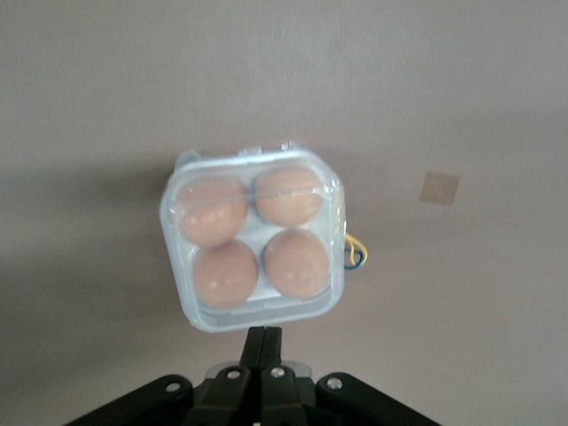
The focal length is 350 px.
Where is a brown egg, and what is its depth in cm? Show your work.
Location: (296, 262)
Endpoints: (296, 229), (296, 297)
Apparent size = 297 - 229 = 68 px
Physical size ≈ 4.3 cm
Depth = focal length × physical size / apparent size = 350 × 4.3 / 68 = 22.1 cm
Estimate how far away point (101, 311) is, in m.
0.252
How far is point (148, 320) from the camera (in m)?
0.260
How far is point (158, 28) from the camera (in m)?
0.209
